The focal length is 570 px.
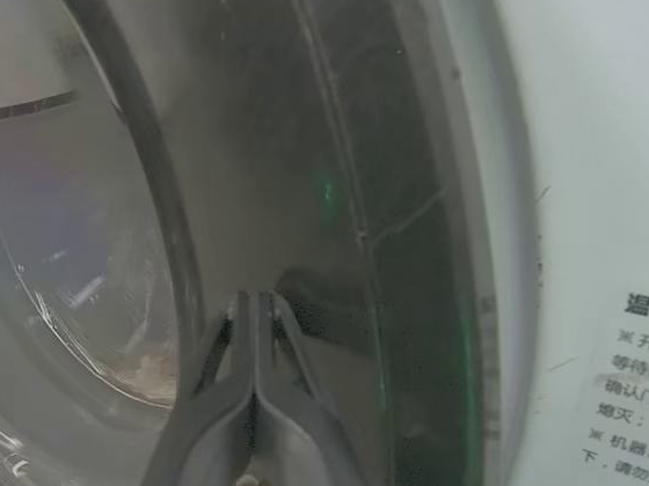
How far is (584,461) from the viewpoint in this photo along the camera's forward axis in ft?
0.400

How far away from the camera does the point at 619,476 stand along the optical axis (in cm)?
12.1

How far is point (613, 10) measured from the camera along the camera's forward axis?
0.097m

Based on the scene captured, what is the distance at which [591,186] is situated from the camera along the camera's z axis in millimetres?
106

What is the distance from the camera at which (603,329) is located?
11.2cm

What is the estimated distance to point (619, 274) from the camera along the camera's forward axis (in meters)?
0.109
